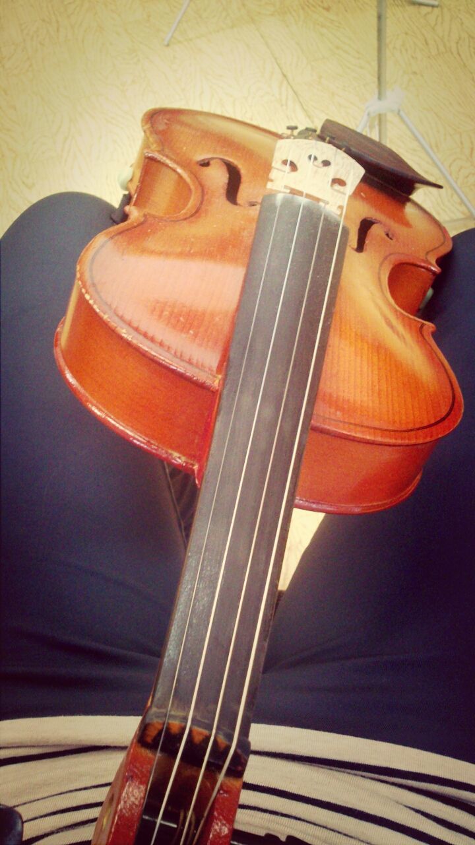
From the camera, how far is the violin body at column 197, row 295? 0.238 metres.
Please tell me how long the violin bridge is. 0.042 metres.
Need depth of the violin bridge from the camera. 0.296 metres.
